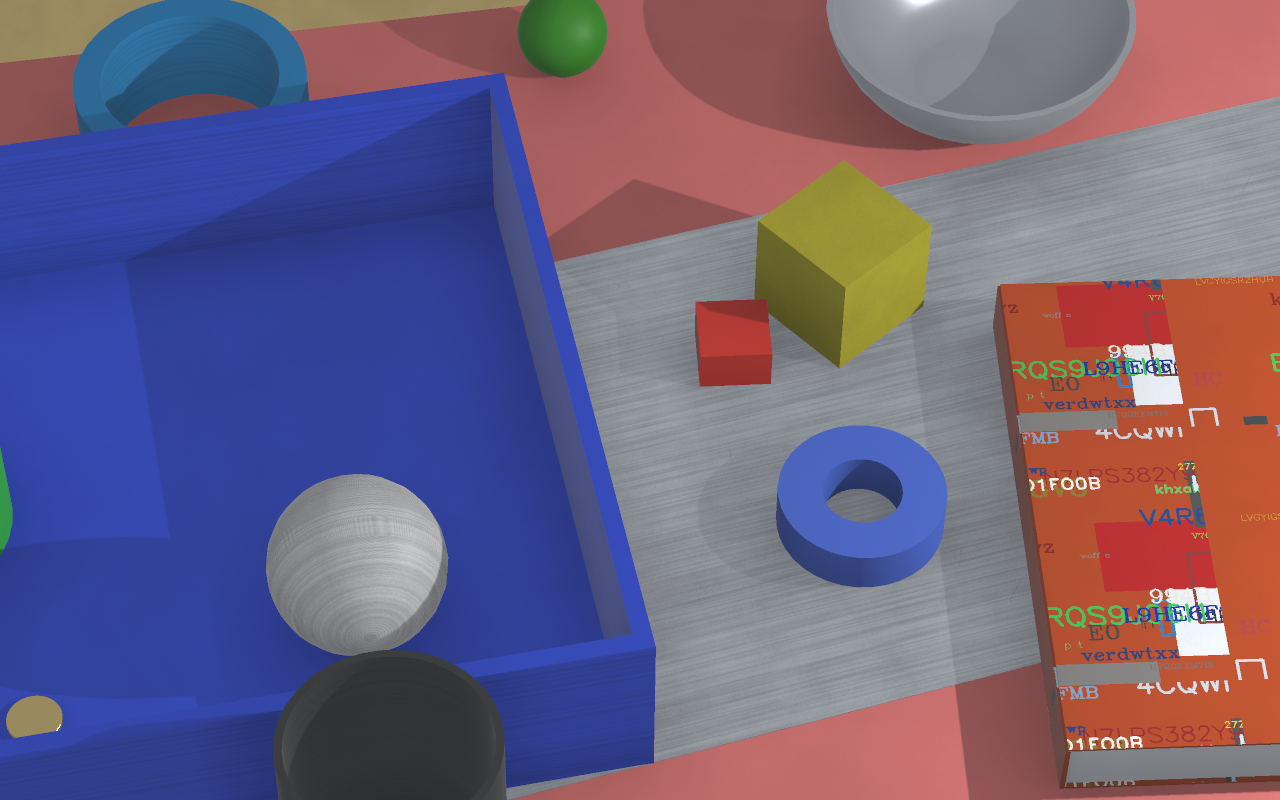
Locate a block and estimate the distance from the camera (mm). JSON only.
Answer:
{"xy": [733, 342], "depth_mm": 1489}

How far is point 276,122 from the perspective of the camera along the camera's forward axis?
1.49m

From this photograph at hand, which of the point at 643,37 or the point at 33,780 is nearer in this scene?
the point at 33,780

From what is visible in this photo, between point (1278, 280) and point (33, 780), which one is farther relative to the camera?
point (1278, 280)

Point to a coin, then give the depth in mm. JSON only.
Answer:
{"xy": [34, 716], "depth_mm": 1385}

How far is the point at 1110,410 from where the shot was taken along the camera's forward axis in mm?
1458

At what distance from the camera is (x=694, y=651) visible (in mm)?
1412

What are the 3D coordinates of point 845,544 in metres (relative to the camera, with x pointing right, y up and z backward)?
(0.080, -0.057, -1.422)

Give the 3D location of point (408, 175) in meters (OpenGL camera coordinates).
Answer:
(-0.098, 0.095, -1.533)

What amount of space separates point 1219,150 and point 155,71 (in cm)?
46.6

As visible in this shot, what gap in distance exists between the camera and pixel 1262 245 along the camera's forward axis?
1551 mm

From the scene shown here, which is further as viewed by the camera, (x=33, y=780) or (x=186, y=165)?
(x=186, y=165)

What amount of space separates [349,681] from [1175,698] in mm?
316

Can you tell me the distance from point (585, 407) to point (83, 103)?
28.6 cm

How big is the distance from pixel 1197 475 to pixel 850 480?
0.14m

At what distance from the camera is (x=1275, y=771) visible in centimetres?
137.4

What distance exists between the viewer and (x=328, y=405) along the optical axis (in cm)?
148.7

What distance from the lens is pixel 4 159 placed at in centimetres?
147.6

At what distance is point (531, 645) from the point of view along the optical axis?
4.626ft
